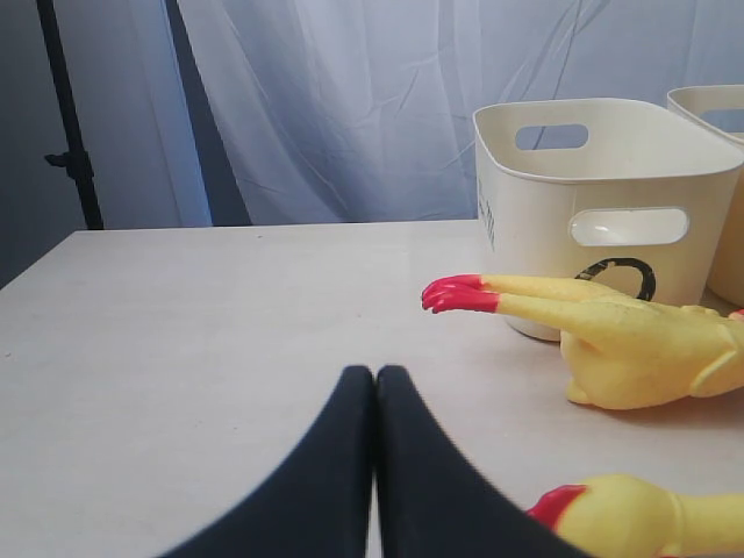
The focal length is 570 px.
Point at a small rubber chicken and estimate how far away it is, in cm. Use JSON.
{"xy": [636, 353], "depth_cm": 35.3}
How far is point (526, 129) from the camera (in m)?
0.741
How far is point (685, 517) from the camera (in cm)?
25.1
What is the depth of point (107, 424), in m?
0.419
